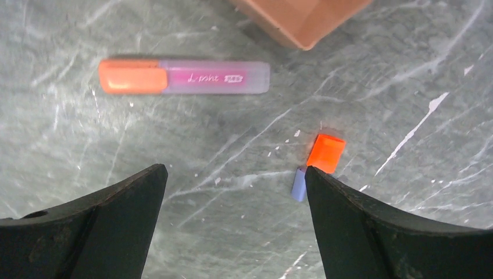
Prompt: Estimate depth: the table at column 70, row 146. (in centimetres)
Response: I'd say 19 cm.

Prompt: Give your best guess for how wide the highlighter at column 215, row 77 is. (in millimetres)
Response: 24 mm

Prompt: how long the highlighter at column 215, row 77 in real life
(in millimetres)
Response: I'd guess 118 mm.

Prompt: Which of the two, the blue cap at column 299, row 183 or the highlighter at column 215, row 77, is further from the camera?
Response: The blue cap is deeper.

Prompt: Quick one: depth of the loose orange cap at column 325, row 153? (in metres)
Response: 0.22 m, roughly.

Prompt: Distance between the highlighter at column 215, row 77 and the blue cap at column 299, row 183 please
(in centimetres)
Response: Around 13 cm.

